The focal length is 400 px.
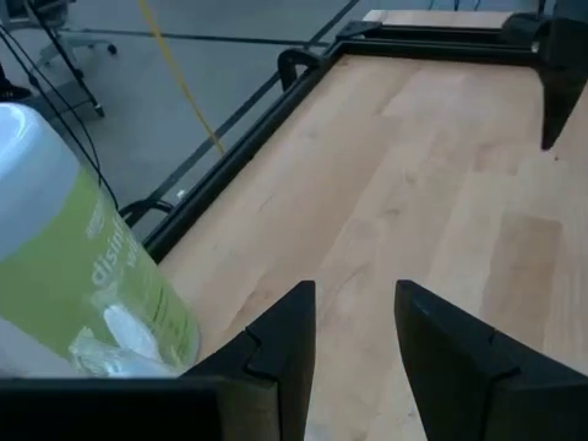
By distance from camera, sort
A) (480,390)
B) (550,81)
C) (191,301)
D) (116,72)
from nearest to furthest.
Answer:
1. (480,390)
2. (550,81)
3. (191,301)
4. (116,72)

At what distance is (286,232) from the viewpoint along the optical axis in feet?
1.33

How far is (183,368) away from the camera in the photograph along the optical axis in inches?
12.14

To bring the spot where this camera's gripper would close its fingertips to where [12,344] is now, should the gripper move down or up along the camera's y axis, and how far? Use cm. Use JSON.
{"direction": "down", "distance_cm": 4.5}

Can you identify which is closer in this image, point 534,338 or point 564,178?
point 534,338

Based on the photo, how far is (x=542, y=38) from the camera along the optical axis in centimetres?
29.1

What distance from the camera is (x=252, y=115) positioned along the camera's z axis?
2226 millimetres

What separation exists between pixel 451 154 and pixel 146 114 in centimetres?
240.5

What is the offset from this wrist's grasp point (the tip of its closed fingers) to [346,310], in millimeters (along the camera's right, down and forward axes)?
(27, 55, 222)

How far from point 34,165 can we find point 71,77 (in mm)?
3321

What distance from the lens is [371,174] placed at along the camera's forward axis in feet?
1.44

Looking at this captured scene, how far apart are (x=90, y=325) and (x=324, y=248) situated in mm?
212

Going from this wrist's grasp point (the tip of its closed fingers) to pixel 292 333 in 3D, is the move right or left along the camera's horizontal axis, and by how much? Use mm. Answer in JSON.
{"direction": "left", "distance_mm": 17}

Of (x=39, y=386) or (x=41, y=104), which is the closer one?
(x=39, y=386)

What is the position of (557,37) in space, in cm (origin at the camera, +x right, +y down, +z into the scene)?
(16.6, -11.5, 24.0)

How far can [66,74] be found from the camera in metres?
3.04

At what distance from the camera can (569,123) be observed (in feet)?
1.40

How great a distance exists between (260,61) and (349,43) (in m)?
2.22

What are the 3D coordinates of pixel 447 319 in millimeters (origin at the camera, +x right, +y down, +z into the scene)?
(31, 20, 78)

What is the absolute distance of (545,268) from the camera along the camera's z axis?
31.6cm

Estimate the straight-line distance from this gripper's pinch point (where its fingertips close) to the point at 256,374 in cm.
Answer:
5.4

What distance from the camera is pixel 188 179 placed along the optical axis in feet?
6.46

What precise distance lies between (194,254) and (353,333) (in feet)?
0.61

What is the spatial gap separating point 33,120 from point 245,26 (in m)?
3.32

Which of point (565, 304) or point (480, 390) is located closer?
point (480, 390)

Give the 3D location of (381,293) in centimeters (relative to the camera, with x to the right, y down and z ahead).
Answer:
(7.5, 6.2, 33.4)

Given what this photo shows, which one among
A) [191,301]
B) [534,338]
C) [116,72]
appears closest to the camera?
[534,338]
